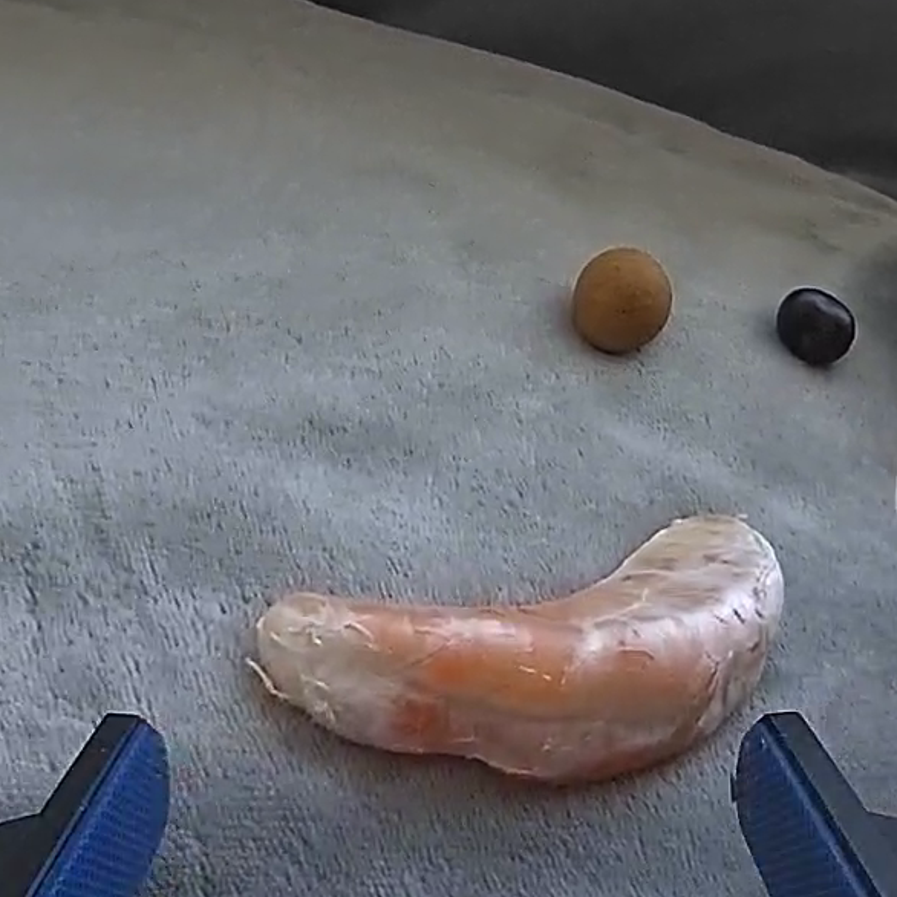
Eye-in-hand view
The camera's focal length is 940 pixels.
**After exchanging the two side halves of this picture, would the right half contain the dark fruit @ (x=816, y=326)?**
No.

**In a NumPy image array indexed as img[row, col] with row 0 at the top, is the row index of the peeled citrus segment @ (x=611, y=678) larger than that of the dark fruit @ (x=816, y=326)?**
Yes.

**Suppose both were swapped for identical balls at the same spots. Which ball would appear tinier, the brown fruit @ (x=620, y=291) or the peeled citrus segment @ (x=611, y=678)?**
The brown fruit.

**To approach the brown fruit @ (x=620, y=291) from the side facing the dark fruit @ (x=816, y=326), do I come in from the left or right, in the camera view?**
Right.

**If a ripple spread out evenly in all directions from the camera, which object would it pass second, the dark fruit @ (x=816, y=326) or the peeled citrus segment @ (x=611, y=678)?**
The dark fruit.

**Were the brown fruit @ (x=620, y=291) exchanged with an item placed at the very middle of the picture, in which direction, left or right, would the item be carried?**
Right.

